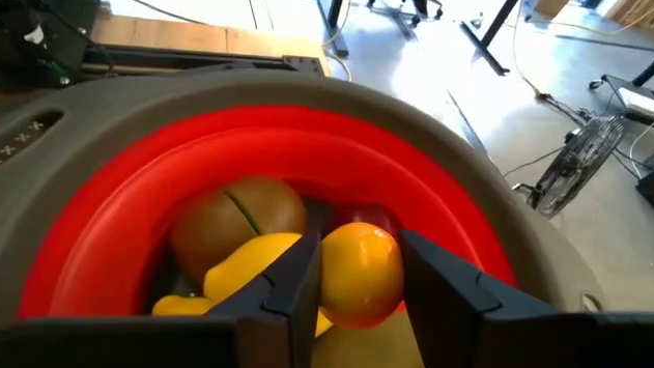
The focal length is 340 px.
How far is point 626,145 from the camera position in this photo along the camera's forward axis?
2384 millimetres

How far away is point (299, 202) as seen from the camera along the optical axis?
0.577 feet

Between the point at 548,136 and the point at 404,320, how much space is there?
259.3cm

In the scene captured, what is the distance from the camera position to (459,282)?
6.9 cm

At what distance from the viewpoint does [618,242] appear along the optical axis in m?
1.746

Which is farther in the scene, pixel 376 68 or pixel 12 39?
pixel 376 68

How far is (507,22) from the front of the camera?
3258 millimetres

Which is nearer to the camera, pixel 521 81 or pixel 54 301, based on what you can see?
pixel 54 301

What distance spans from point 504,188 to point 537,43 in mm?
3893

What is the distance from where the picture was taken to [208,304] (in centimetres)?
12.8

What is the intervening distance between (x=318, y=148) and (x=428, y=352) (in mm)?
131

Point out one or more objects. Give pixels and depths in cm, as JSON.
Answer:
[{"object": "orange fruit", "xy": [357, 269], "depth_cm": 9.0}, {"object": "bowl", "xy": [336, 169], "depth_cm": 19.6}]

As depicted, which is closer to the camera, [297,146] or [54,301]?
[54,301]

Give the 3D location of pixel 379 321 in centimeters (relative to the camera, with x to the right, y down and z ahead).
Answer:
(1.5, 3.9, 9.4)

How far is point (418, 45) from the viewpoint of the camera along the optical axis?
262.7 centimetres

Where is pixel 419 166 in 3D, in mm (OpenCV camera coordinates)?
(50, -10, 182)

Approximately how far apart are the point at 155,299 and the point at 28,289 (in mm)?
57

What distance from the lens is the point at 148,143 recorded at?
146 mm
